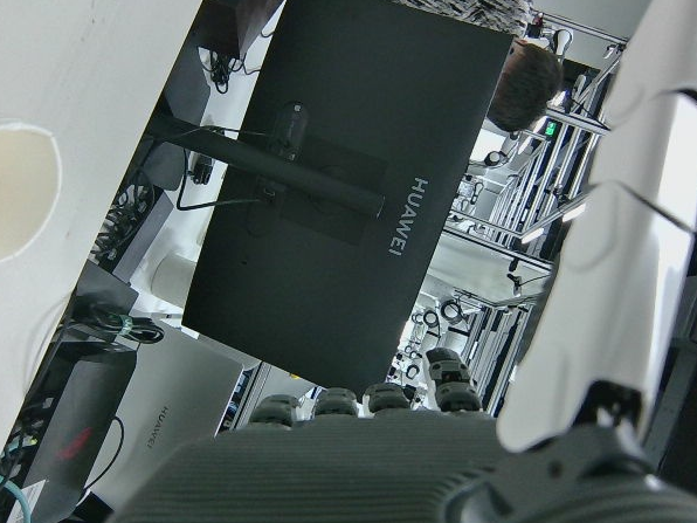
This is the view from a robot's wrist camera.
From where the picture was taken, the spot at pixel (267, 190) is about 76 cm away.
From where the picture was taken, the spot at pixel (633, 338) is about 7 cm away.
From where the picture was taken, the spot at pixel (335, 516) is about 8 cm away.
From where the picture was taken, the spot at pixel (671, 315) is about 8 cm away.
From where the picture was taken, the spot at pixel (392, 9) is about 73 cm away.
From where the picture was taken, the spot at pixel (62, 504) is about 78 cm away.
